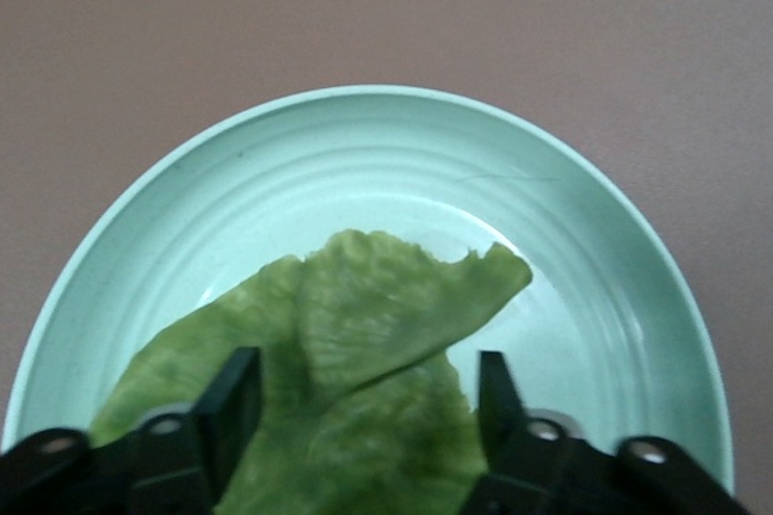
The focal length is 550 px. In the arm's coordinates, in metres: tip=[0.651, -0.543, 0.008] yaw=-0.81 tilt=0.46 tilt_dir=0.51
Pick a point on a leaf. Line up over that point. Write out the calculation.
Leaf: at (372, 320)
Spot straight below the gripper: (368, 389)
Gap right in the image: about 0.001 m
Gap up in the image: about 0.020 m
Image right, in the arm's axes = (cos(yaw), sin(yaw)) = (cos(-0.81), sin(-0.81)) = (0.689, -0.724)
Image up, in the arm's axes = (-sin(yaw), cos(yaw)) = (0.724, 0.689)
Move = gap right * image right + gap up * image up = 0.001 * (0.689, -0.724) + 0.020 * (0.724, 0.689) = (0.015, 0.013) m
Goal = tip + move = (0.651, -0.543) + (0.015, 0.013) = (0.666, -0.530) m
Distance to move = sqrt(0.015^2 + 0.013^2) = 0.01985 m
Lined up to begin with (within 0.02 m)? 0.01985 < 0.02, so yes
